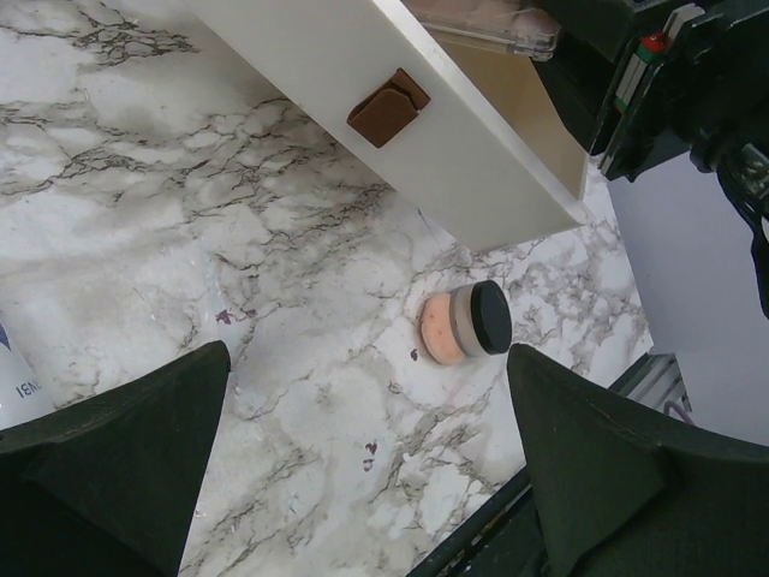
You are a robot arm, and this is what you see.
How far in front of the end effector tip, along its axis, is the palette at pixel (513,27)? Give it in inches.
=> Approximately 5.6 inches.
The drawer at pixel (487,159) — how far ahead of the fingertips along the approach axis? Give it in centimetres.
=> 12.4 centimetres or so.
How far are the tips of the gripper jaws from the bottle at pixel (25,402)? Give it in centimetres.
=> The gap is 14.1 centimetres.
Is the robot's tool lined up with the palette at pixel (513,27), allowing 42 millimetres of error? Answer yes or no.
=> No
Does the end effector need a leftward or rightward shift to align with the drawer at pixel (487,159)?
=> I'd say right.
